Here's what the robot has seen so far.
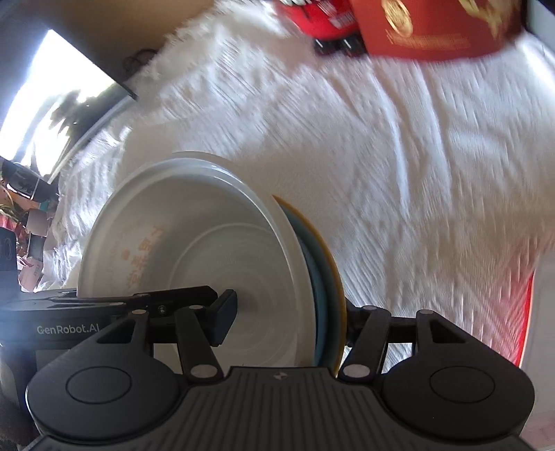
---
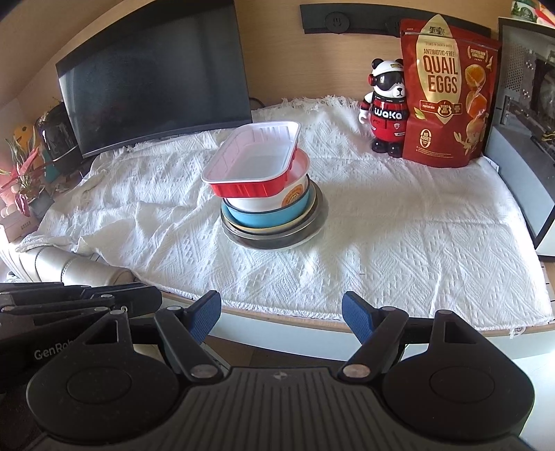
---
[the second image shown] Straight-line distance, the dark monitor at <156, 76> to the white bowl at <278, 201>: 22.1 inches.
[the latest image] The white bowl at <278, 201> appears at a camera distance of 14.2 inches.
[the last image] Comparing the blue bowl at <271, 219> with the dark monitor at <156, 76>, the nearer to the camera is the blue bowl.
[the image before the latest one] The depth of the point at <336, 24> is 8.6 inches.
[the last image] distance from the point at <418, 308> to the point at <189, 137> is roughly 26.1 inches
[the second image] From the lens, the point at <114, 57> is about 20.7 inches away.
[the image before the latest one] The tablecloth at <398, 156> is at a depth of 8.9 inches.
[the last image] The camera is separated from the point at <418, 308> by 12.8 inches.
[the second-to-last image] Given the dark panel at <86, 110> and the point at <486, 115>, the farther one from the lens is the dark panel at <86, 110>.
